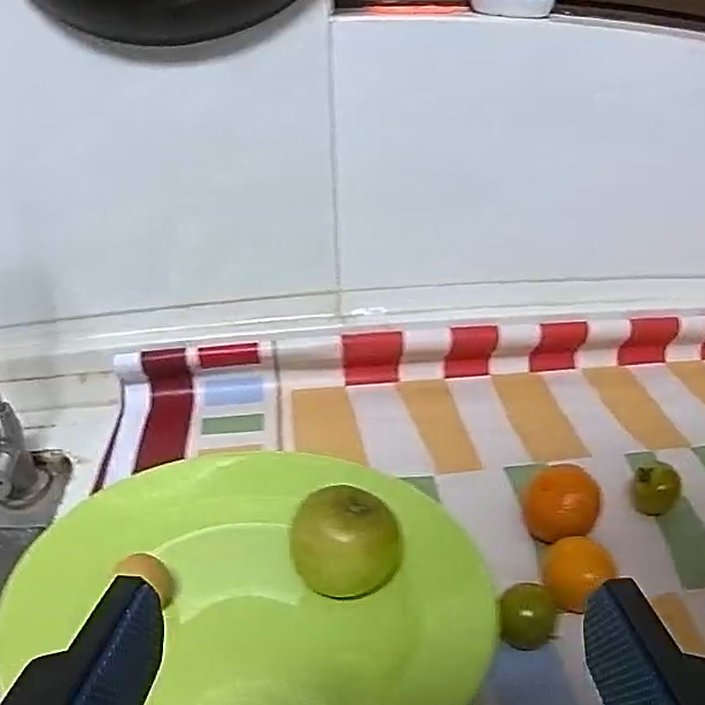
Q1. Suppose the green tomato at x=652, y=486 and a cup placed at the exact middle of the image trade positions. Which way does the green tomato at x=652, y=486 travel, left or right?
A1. Left.

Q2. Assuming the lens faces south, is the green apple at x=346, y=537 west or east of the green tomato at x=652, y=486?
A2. East.

